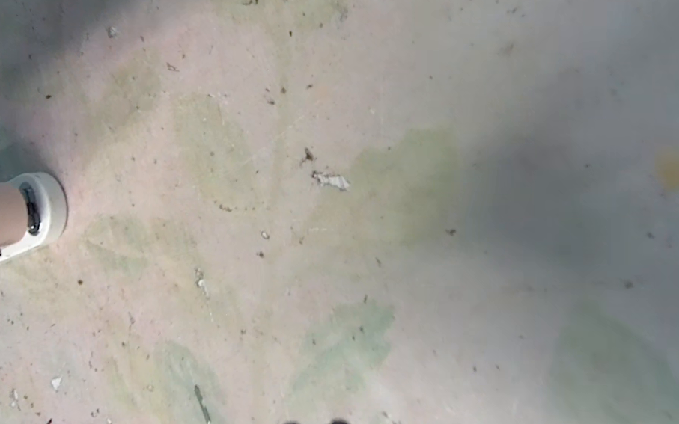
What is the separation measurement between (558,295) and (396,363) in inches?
1.82

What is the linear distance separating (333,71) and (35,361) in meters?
0.18

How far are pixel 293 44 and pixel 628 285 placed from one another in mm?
103

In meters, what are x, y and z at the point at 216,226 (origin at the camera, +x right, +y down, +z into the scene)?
(-0.041, 0.004, 0.166)

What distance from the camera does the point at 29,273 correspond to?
0.21 m

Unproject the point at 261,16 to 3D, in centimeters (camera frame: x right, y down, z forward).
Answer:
(-2.4, -5.6, 15.0)

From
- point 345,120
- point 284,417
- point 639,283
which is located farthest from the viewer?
point 284,417

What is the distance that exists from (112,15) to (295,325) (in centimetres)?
12.1

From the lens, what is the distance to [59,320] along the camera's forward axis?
20.5 cm

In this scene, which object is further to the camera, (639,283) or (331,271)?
(331,271)

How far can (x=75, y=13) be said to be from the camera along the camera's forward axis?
18.1 cm

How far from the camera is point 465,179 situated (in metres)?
0.13

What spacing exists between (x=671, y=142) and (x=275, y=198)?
0.10m

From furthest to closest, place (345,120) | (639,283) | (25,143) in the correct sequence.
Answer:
(25,143) > (345,120) > (639,283)

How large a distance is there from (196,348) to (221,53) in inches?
3.69

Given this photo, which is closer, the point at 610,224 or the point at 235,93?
the point at 610,224

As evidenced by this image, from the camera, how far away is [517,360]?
0.439 feet

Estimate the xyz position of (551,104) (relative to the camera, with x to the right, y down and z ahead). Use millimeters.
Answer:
(50, -24, 122)

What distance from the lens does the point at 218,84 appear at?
6.26 inches

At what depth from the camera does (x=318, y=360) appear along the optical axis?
0.16m

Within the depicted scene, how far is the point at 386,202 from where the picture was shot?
0.465ft

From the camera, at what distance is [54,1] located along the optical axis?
0.607 ft

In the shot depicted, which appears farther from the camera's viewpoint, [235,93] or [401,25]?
[235,93]
